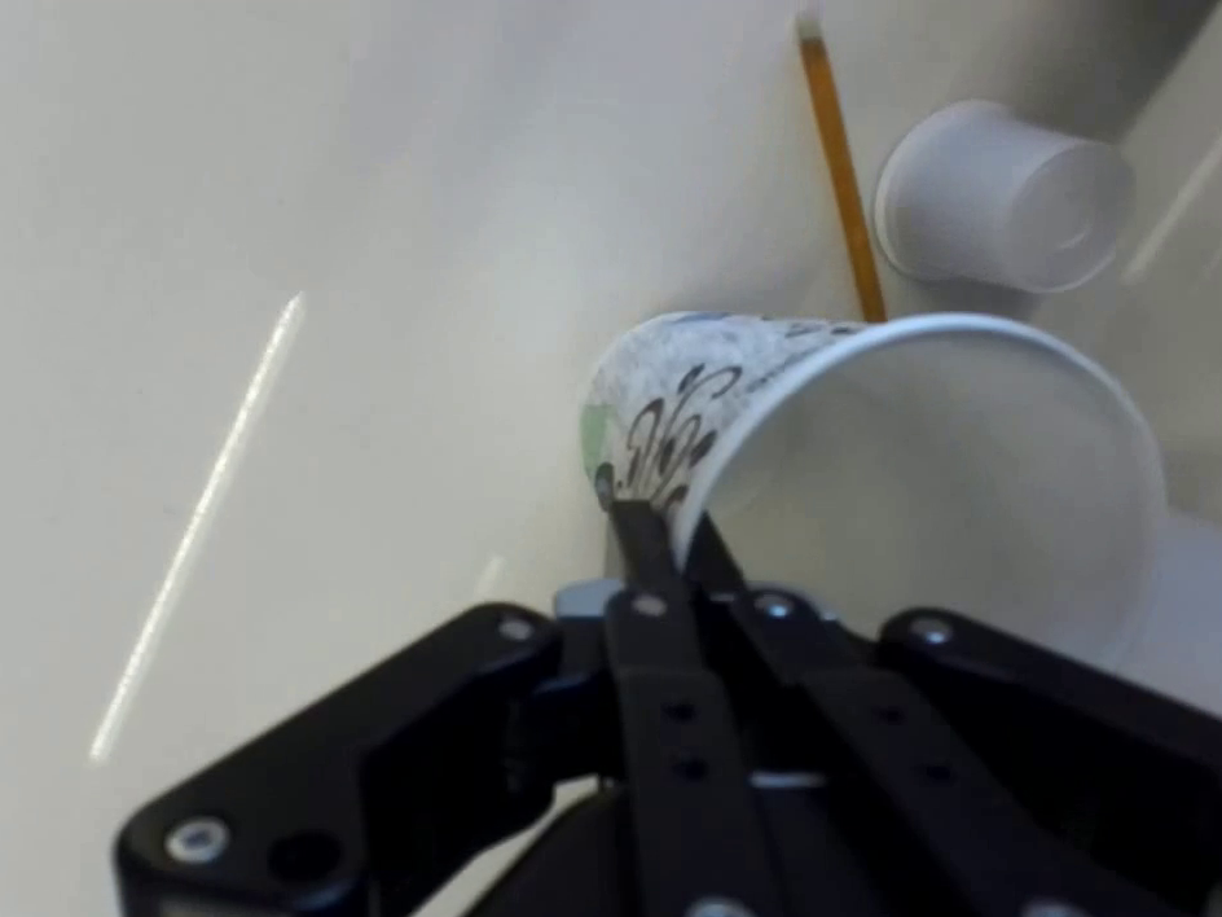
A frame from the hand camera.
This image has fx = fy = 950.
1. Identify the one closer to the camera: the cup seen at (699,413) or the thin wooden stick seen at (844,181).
the cup
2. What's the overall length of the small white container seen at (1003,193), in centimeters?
6.0cm
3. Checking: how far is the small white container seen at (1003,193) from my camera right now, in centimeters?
22.3cm
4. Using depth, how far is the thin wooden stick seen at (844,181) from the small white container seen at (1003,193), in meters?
0.047m
